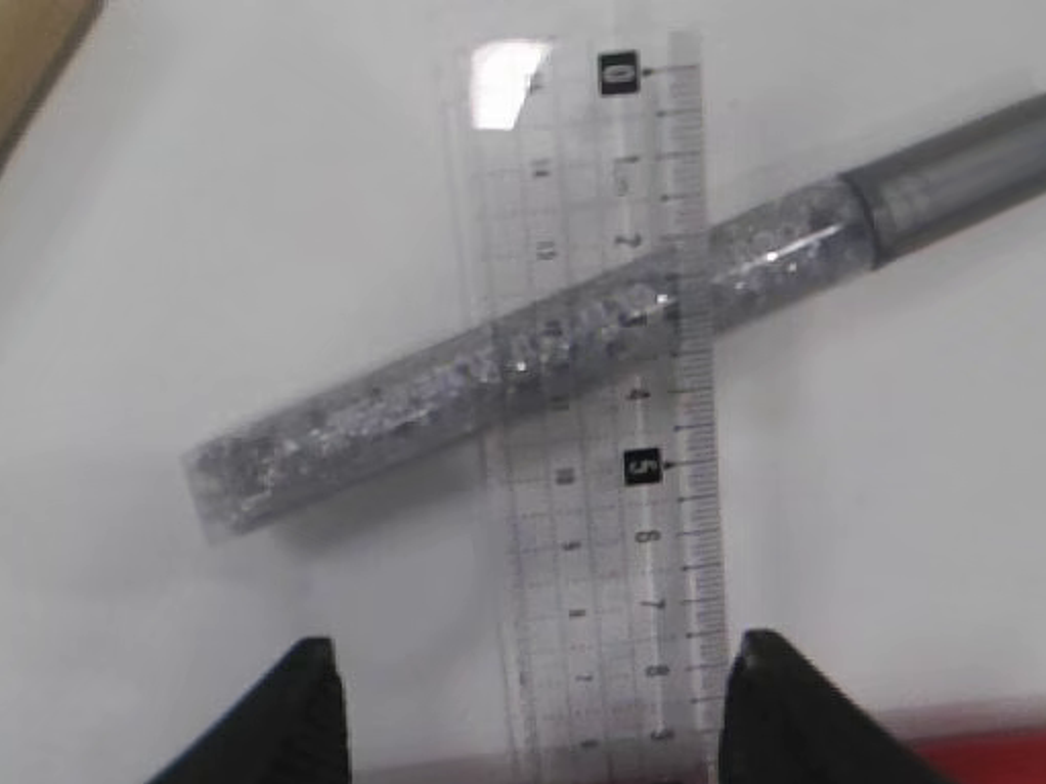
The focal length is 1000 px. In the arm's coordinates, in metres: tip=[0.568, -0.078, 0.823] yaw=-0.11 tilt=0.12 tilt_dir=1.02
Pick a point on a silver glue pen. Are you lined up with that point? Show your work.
Silver glue pen: at (414, 408)
Where the gripper would land: (521, 593)
Offset right in the picture: about -0.014 m
Offset up in the picture: about 0.026 m
Picture right, in the arm's axes = (cos(yaw), sin(yaw)) = (cos(-0.11), sin(-0.11)) = (0.994, -0.110)
Picture up, in the arm's axes = (-sin(yaw), cos(yaw)) = (0.110, 0.994)
Move = offset right * picture right + offset up * picture up = -0.014 * (0.994, -0.110) + 0.026 * (0.110, 0.994) = (-0.011, 0.027) m
New position = tip + move = (0.568, -0.078) + (-0.011, 0.027) = (0.557, -0.051) m
Distance to move = sqrt((-0.011)^2 + 0.027^2) = 0.029 m
Lined up (within 0.02 m)? 0.029 >= 0.02, so no
